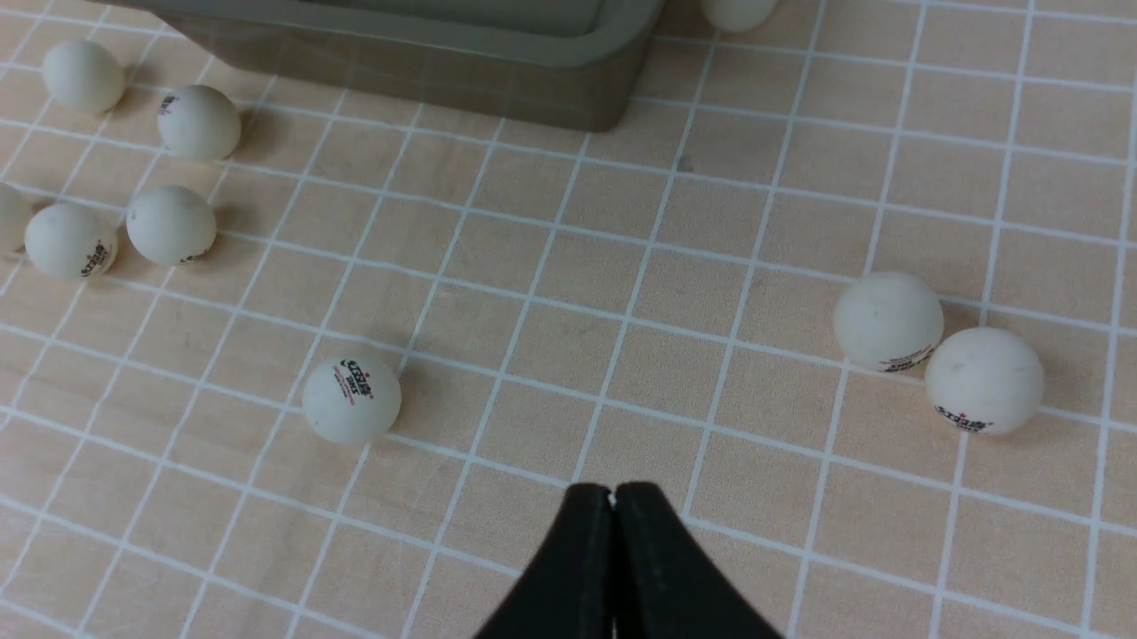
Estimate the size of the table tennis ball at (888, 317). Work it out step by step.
True span ≈ 3.8 cm
Edge pixels: (888, 272), (888, 371)
Apparent span = 371 − 272 = 99 px
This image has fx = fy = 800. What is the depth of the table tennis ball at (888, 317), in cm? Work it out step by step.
Distance from the camera = focal length × true span / apparent span = 800 × 3.8 / 99 = 30.7 cm
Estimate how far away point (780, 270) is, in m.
0.356
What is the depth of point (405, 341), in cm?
37.7
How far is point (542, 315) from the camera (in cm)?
36.9
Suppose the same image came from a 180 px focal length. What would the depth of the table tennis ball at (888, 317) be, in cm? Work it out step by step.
Distance from the camera = focal length × true span / apparent span = 180 × 3.8 / 99 = 6.9 cm
